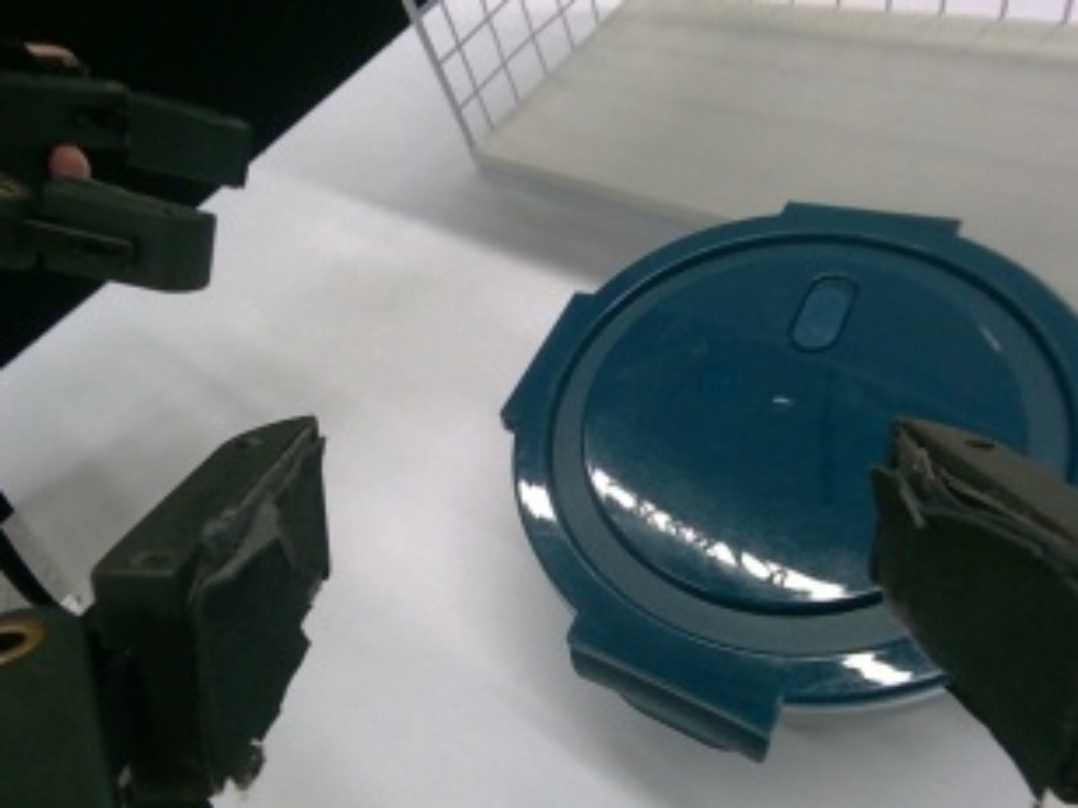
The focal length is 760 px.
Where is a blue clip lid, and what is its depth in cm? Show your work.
Location: (817, 323)
Endpoints: (571, 650), (1017, 268)
Size in the image = √((1017 - 571)² + (650 - 268)²) = 587 px
Real size ≈ 15.1 cm
Distance from the camera = focal length × real size / size in the image = 760 × 15.1 / 587 = 19.6 cm
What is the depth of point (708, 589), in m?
0.175
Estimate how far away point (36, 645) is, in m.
0.062
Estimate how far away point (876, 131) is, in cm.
31.7
